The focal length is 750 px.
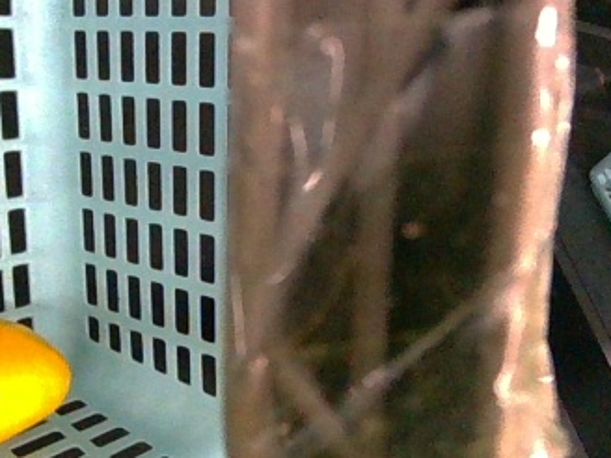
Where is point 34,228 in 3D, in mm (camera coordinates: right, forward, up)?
(-122, 329, 0)

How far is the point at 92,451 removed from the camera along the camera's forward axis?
30.2cm

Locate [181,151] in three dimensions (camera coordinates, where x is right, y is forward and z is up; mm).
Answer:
(-48, 286, 30)

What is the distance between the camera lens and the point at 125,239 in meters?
0.318

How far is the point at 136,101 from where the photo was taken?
0.977 feet

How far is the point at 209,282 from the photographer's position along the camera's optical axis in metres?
0.293

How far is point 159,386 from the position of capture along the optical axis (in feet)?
1.052

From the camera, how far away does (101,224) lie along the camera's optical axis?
32.4 cm

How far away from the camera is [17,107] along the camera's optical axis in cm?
31.4

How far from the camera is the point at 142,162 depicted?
11.90 inches

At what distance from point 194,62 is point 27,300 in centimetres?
14.5

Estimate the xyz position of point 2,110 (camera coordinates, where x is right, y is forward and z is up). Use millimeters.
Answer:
(-129, 311, 50)

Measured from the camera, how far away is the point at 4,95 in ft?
1.016
